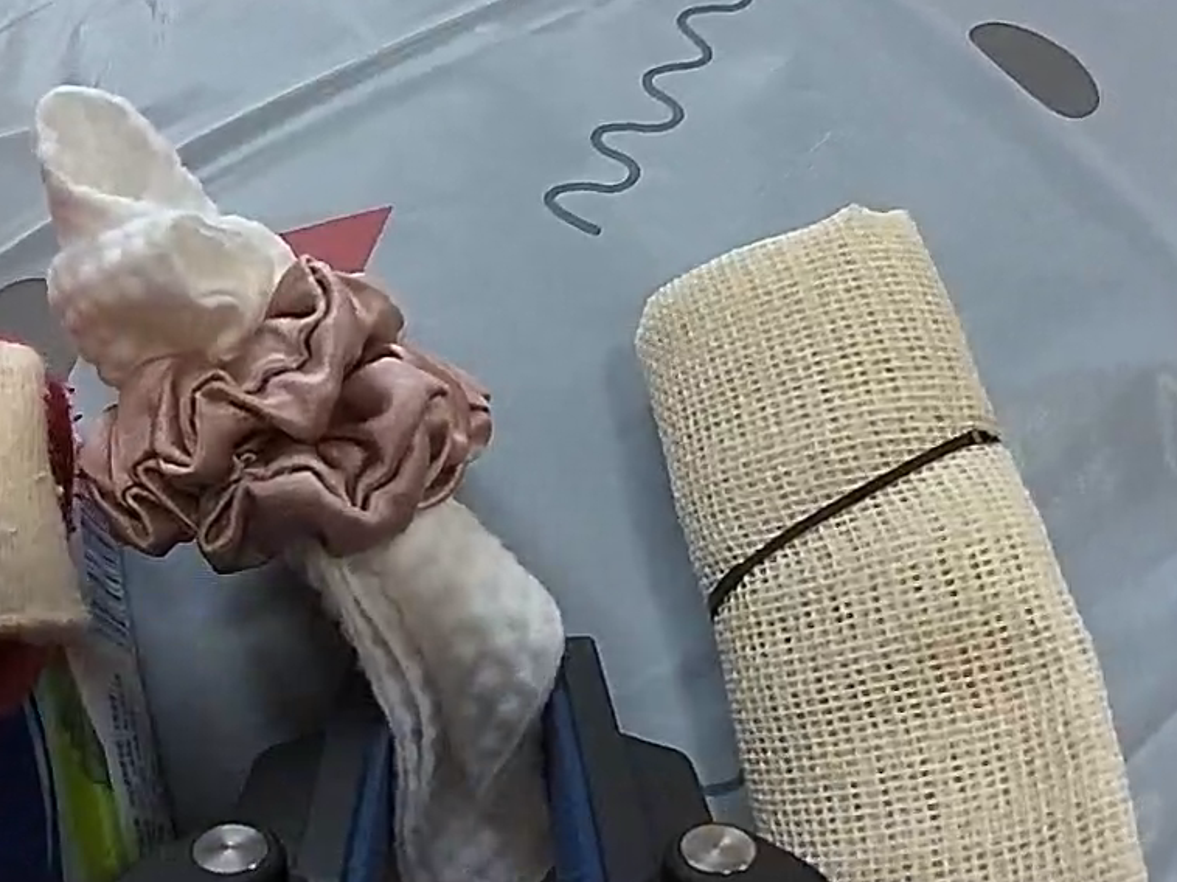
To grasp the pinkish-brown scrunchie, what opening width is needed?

about 2.4cm

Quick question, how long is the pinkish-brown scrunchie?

about 3.9cm

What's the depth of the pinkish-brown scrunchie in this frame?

about 10.1cm

